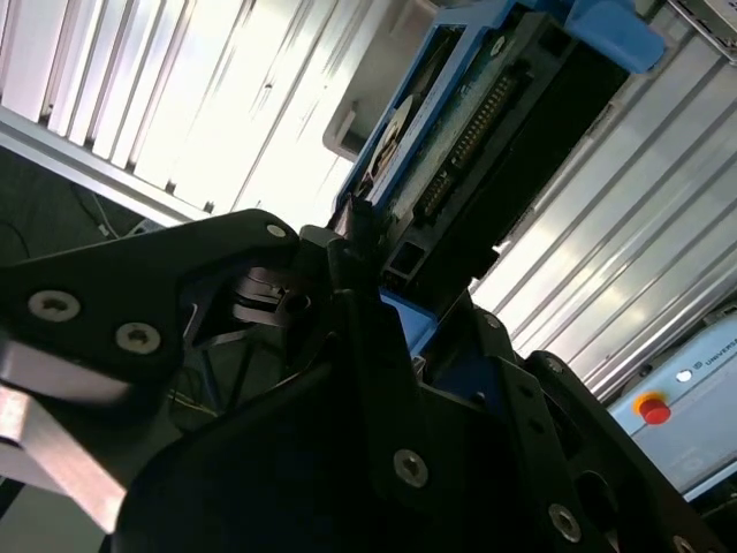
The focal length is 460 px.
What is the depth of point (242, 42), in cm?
37.5
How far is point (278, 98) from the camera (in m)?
0.40
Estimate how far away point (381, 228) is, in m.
0.14
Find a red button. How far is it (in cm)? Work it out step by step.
Position in the image: (656, 414)
Opposite edges: (644, 401), (665, 422)
Size in pixels = sqrt((665 - 644)**2 + (422 - 401)**2) = 30 px
True size ~ 3.2 cm
Distance = focal length * true size / size in pixels = 460 * 3.2 / 30 = 49.1 cm
